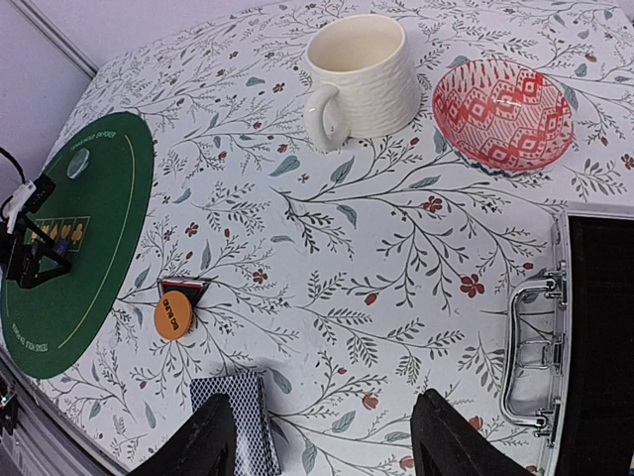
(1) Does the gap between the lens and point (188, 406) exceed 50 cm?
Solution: Nope
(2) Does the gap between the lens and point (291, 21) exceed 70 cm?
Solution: Nope
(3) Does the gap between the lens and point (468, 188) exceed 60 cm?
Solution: Nope
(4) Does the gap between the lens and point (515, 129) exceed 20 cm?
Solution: Yep
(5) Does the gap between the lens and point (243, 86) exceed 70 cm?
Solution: Nope
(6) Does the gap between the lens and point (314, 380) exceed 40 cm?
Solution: Nope
